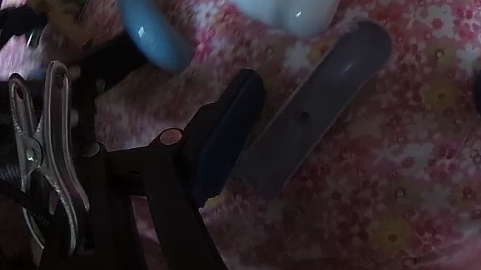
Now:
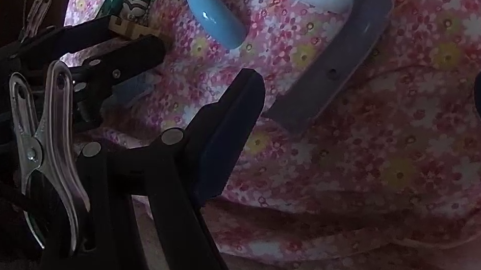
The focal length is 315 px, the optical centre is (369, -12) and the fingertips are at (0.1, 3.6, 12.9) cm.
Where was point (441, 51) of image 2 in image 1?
[433, 88]
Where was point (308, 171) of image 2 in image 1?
[280, 232]
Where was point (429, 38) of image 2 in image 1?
[418, 72]
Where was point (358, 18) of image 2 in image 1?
[339, 54]
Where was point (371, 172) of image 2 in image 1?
[357, 235]
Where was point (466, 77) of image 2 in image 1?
[463, 118]
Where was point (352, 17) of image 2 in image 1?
[332, 53]
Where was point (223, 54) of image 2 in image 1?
[165, 81]
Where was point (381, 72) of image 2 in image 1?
[361, 114]
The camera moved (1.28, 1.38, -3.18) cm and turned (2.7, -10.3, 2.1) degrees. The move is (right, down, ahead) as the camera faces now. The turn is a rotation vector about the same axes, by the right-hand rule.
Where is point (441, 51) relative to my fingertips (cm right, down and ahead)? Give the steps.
In image 1: (433, 88)
Lens distortion: small
Corrected for the turn = (433, 88) rotated by (-2.7, 10.3, -2.1) degrees = (501, 107)
Parallax in x = 501 − 441 = 60 px
Pixels from centre = 501 − 369 = 132 px
Depth = (focal length × move right − pixels from centre × move ahead) ÷ parallax = (315 × 1.28 − 132 × (-3.18)) ÷ 60 = (403.2 − (-419.76)) ÷ 60 = 822.96 ÷ 60 = 13.7 cm
Right of the camera = (x − centre x) × depth ÷ focal length = (441 − 369) × 13.7 ÷ 315 = 3.1 cm
Down from the camera = (y − centre y) × depth ÷ focal length = (51 − (-12)) × 13.7 ÷ 315 = 2.7 cm
From the fingertips = (right, down, depth) − fingertips = (3.1, 2.7, 13.7) − (0.1, 3.6, 12.9) = (3.0, -0.9, 0.8) cm
Would the fingertips close on that exact spot? maybe
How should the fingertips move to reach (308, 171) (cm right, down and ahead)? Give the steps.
In image 1: (280, 232)
Lens distortion: too large to triangulate
Depth ≈ 11.4 cm
Right of the camera ≈ -2.6 cm
Down from the camera ≈ 7.7 cm
From the fingertips = (right, down, depth) − fingertips = (-2.6, 7.7, 11.4) − (0.1, 3.6, 12.9) = (-2.7, 4.1, -1.5) cm
Would the fingertips close on that exact spot? no
